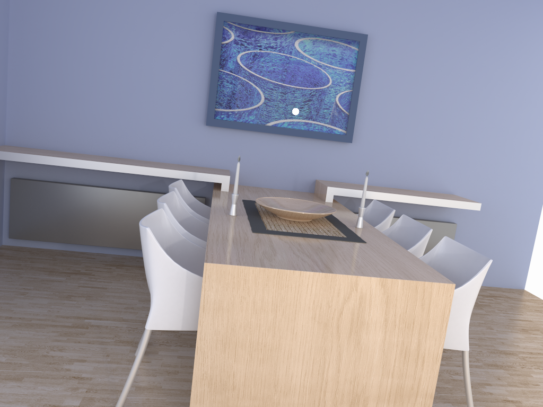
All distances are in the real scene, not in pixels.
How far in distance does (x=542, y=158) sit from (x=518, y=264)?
1019 mm

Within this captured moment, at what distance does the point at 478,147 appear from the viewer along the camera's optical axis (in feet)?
13.9

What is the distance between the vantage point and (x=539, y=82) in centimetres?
420

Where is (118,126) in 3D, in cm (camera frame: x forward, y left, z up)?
(389, 127, 63)

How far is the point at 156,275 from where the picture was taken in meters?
1.92

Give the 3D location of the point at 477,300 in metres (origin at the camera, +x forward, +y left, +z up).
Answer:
(4.04, -1.77, -0.83)

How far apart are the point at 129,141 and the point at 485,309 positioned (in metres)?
3.24

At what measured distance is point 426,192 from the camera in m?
4.23

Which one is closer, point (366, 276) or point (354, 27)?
point (366, 276)

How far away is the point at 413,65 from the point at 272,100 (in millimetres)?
1274

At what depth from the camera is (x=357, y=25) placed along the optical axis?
3951 mm

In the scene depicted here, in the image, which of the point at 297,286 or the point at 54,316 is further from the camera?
the point at 54,316

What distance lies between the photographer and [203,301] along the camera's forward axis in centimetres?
179

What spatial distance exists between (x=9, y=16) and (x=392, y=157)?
333 cm

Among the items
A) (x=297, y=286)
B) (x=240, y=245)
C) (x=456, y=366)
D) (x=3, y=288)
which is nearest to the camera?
(x=297, y=286)

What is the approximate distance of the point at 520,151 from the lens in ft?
14.1

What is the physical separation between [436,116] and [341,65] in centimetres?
98

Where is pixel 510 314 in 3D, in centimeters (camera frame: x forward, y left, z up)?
(378, -193, -89)

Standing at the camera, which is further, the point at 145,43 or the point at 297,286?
the point at 145,43

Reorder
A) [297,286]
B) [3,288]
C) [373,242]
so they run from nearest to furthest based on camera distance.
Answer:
[297,286], [373,242], [3,288]

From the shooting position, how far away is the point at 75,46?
375 centimetres

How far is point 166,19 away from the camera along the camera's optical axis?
3.79m

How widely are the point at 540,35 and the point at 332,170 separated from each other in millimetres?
2179
